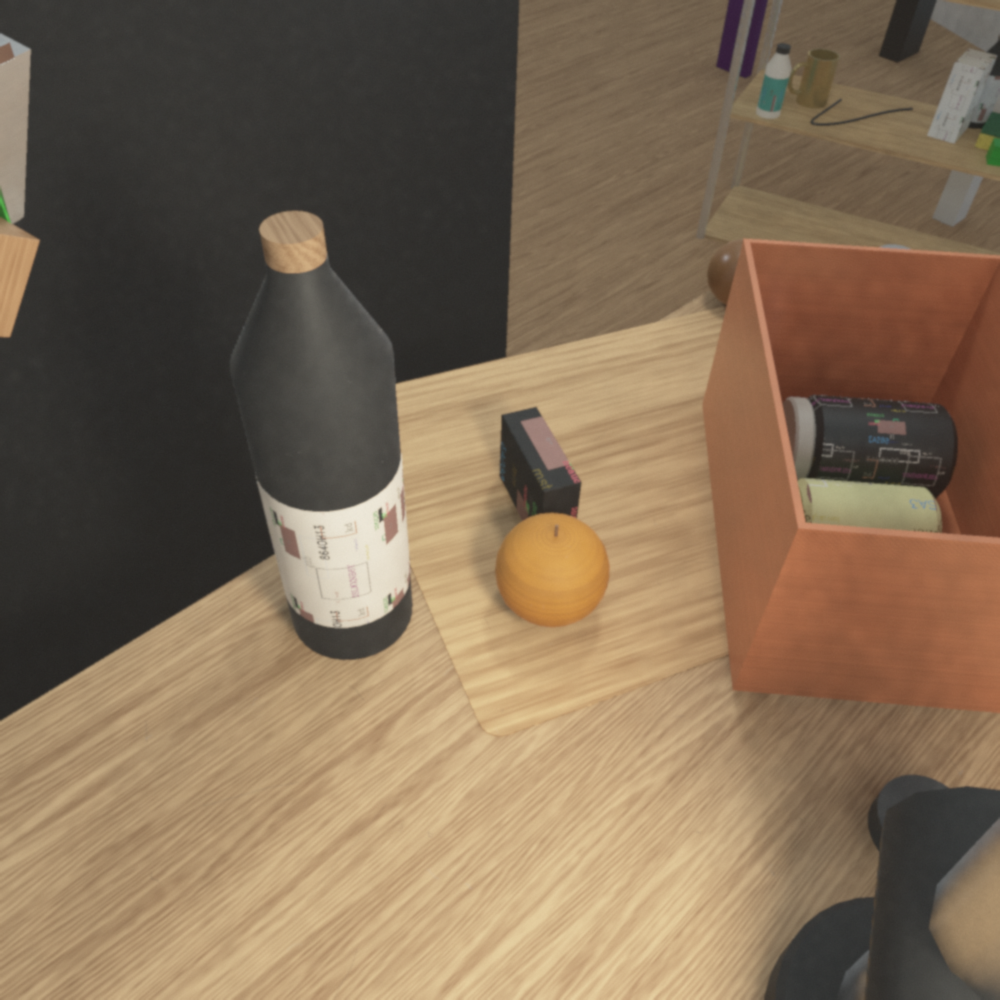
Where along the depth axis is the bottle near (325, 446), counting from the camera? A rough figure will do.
0.48 metres
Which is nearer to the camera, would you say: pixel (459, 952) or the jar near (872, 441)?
pixel (459, 952)
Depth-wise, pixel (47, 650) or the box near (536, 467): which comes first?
the box near (536, 467)
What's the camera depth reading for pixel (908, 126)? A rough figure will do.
2.02 metres
